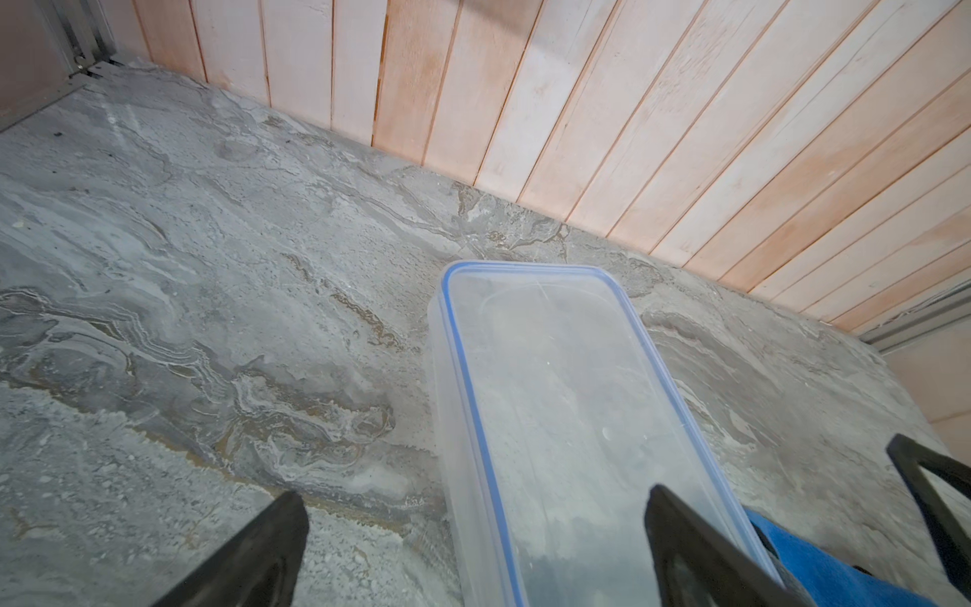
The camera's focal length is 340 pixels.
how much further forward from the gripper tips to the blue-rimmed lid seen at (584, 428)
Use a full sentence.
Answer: The forward offset of the blue-rimmed lid seen at (584, 428) from the gripper's fingertips along the approach axis is 15.2 cm.
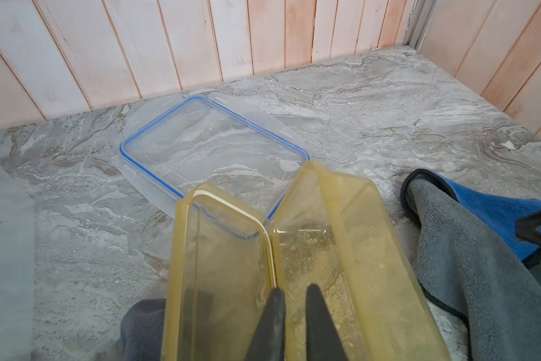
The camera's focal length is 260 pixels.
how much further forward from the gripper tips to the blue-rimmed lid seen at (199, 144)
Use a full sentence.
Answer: The forward offset of the blue-rimmed lid seen at (199, 144) from the gripper's fingertips along the approach axis is 27.5 cm.
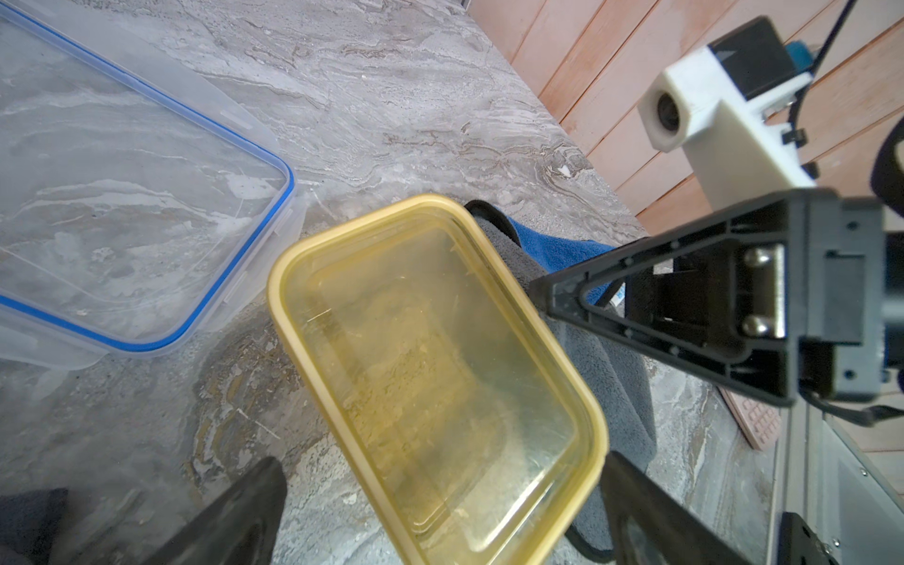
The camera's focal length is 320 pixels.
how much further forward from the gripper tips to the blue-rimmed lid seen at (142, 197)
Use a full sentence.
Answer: The forward offset of the blue-rimmed lid seen at (142, 197) from the gripper's fingertips along the approach axis is 13.3 cm.
